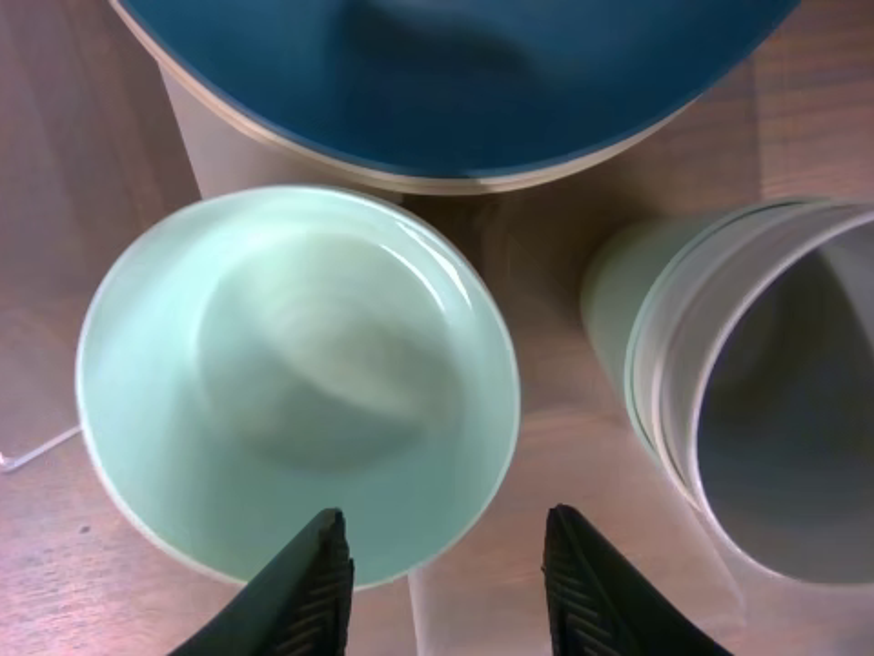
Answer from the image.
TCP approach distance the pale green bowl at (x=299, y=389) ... 13.1 centimetres.
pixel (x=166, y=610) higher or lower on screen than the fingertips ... Lower.
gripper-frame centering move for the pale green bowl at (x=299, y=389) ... Left 6.1 centimetres and down 5.3 centimetres.
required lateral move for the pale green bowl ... Left.
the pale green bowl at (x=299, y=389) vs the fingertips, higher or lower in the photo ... Higher.
